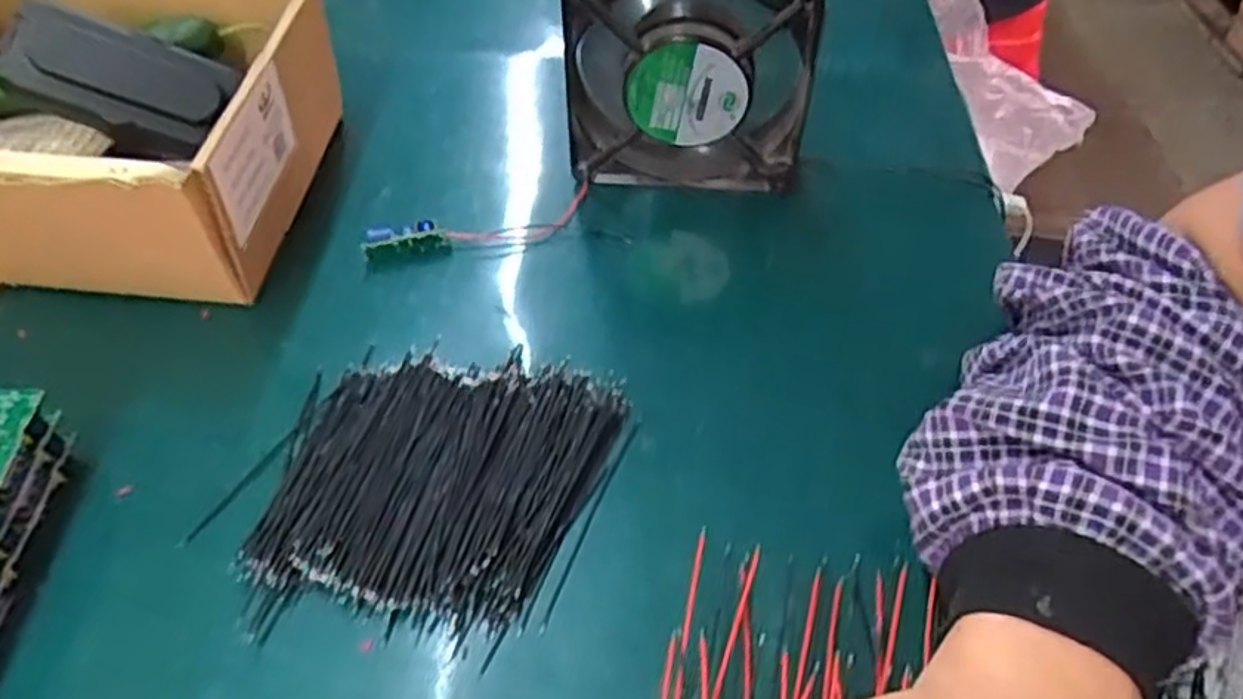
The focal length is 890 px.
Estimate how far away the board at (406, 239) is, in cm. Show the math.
Edge pixels: (362, 248), (449, 235)
Actual span ≈ 4.4 cm
Apparent span = sqrt((449 - 362)^2 + (248 - 235)^2) = 88 px
Depth = focal length * actual span / apparent span = 890 * 4.4 / 88 = 44.5 cm
